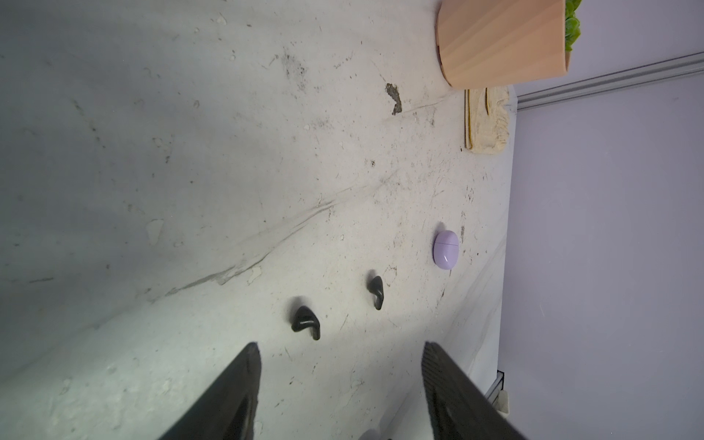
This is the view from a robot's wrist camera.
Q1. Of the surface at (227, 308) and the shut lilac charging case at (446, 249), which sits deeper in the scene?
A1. Looks like the shut lilac charging case at (446, 249).

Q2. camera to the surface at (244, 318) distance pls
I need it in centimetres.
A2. 14.7 cm or so.

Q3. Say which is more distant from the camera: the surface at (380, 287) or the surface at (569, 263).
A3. Farther: the surface at (569, 263)

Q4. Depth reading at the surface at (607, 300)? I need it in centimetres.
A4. I'd say 57.1 cm.

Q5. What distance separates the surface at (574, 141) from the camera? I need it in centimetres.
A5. Looks like 64.4 cm.

